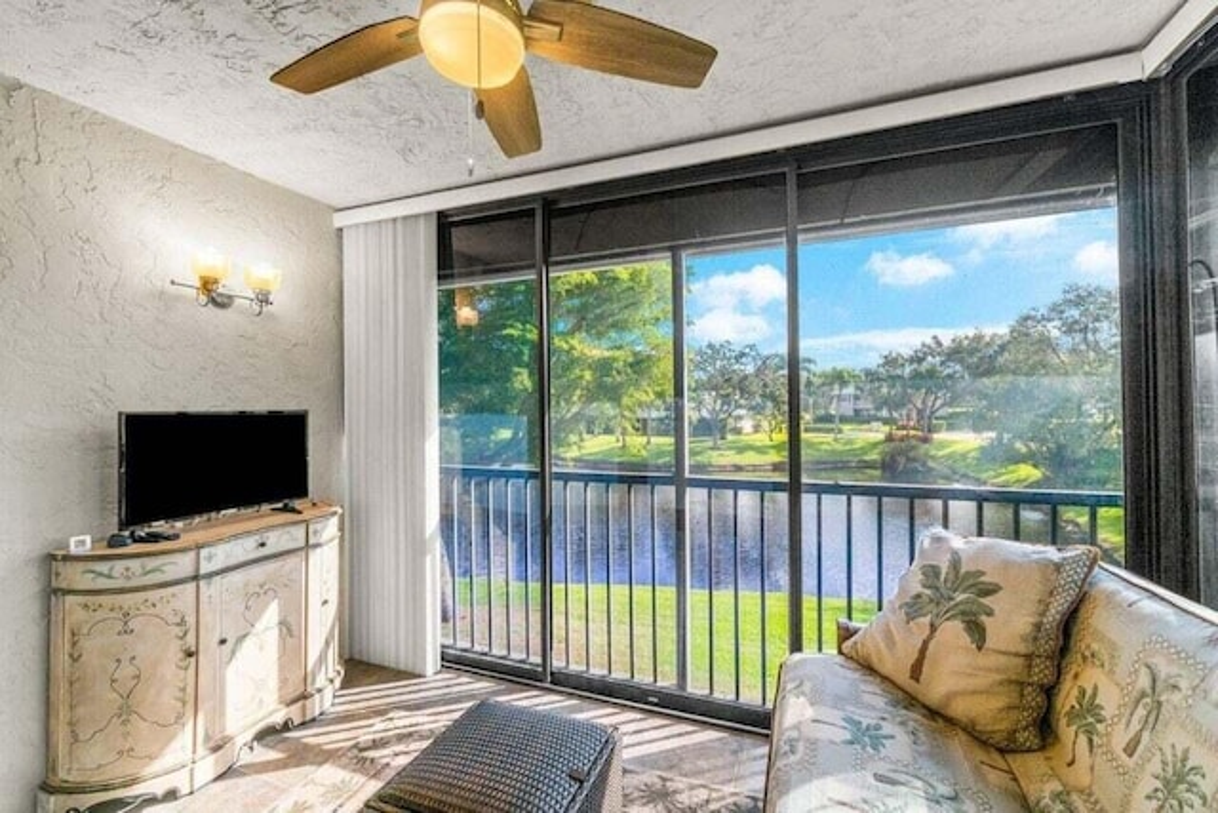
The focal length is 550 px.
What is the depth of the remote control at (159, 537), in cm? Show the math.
Edge pixels: (132, 536), (180, 536)
True span across the line of sight ~ 17.9 cm
Span in the image = 180 - 132 = 48 px
Depth = focal length * true span / span in the image = 550 * 17.9 / 48 = 205.1 cm
